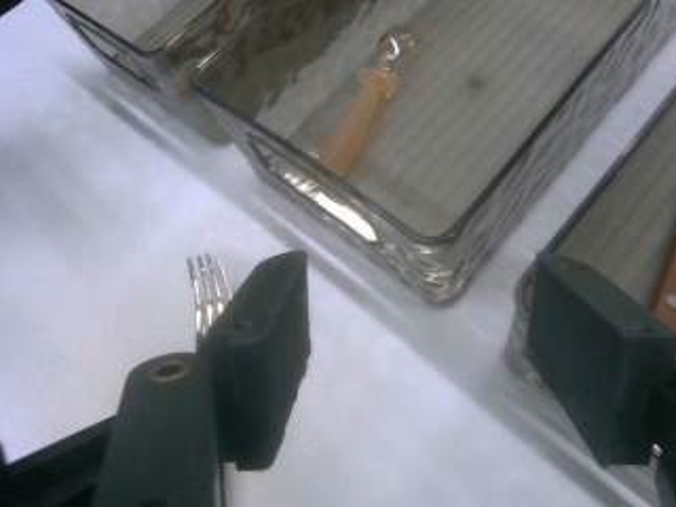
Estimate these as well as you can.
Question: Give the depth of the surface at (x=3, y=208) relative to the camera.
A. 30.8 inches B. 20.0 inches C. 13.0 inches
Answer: C.

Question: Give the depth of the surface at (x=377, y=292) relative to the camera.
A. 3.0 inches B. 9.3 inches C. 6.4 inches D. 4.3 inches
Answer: B.

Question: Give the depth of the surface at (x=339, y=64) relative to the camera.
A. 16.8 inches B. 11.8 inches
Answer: B.

